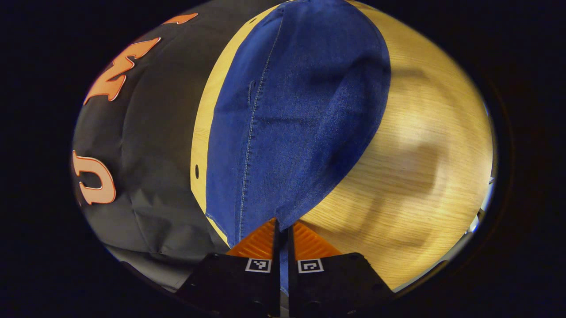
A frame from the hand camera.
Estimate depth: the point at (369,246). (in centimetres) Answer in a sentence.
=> The range from the camera to the point at (369,246) is 8 centimetres.
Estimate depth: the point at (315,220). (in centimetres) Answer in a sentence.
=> The range from the camera to the point at (315,220) is 12 centimetres.
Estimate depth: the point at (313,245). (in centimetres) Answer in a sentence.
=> The range from the camera to the point at (313,245) is 8 centimetres.
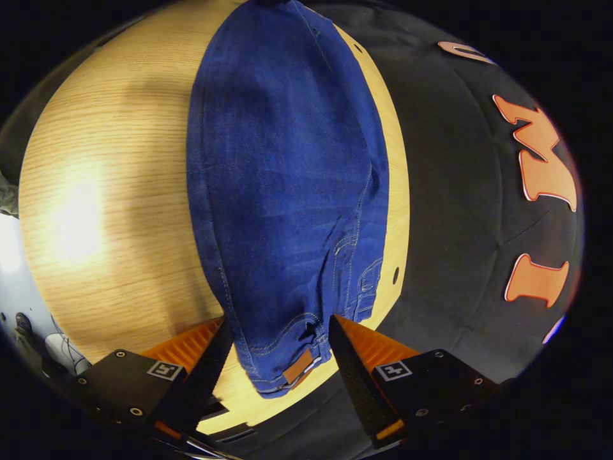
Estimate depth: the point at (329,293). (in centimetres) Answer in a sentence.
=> The range from the camera to the point at (329,293) is 19 centimetres.
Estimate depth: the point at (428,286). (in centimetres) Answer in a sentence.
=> The range from the camera to the point at (428,286) is 60 centimetres.
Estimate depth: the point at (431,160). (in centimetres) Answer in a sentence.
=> The range from the camera to the point at (431,160) is 53 centimetres.
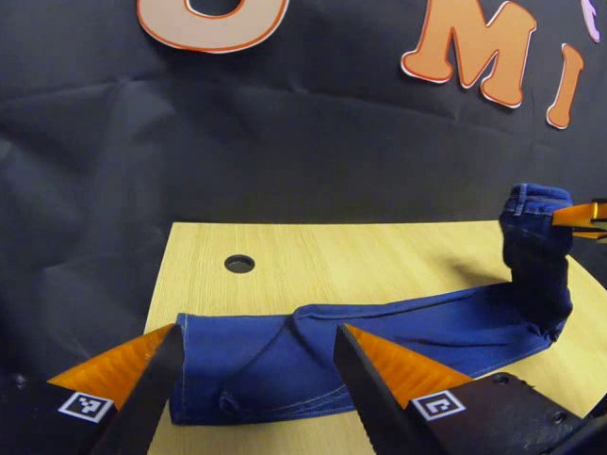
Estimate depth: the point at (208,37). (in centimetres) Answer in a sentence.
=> The range from the camera to the point at (208,37) is 38 centimetres.
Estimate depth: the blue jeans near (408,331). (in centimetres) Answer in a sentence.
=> The range from the camera to the blue jeans near (408,331) is 44 centimetres.
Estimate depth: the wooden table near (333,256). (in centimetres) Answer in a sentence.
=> The range from the camera to the wooden table near (333,256) is 63 centimetres.
